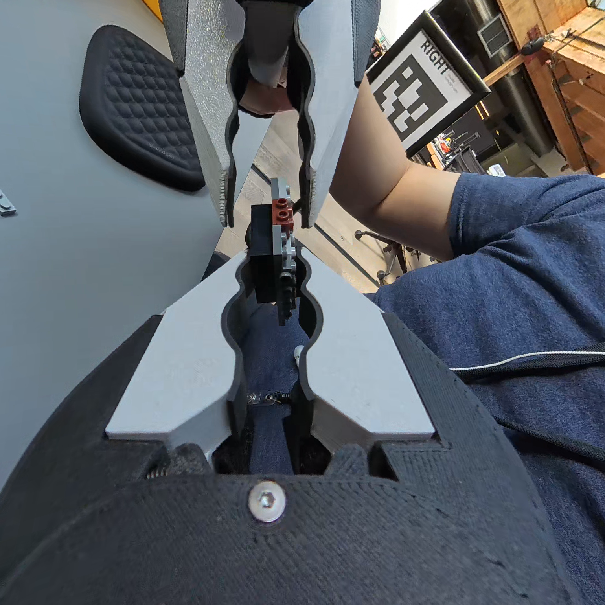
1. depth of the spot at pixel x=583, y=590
17.0 centimetres
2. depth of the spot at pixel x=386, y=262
292.9 centimetres
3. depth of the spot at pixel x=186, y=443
6.5 centimetres
